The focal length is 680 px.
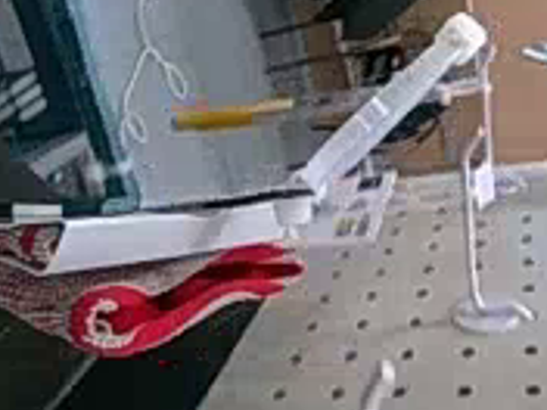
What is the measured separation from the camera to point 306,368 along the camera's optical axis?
0.338 m

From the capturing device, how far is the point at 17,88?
48.8 centimetres

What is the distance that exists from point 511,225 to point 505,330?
4.88 inches

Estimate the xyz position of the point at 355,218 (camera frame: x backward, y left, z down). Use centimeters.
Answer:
(-31.6, -3.9, 0.7)

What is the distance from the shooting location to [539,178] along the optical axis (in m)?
0.490

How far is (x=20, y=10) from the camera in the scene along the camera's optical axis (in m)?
0.455

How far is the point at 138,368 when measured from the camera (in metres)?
0.376

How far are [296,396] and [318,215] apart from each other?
8.6cm

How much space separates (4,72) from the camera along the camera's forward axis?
1.594ft

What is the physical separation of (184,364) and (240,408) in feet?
0.192

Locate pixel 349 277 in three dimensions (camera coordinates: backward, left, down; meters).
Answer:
(-0.418, -0.048, 0.046)

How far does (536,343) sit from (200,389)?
16.7cm

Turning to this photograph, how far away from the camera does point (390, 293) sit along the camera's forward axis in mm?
385

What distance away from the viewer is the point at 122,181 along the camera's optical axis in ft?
0.991

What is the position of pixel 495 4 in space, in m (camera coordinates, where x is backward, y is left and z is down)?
(-3.319, -1.110, -1.000)

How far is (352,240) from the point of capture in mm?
303
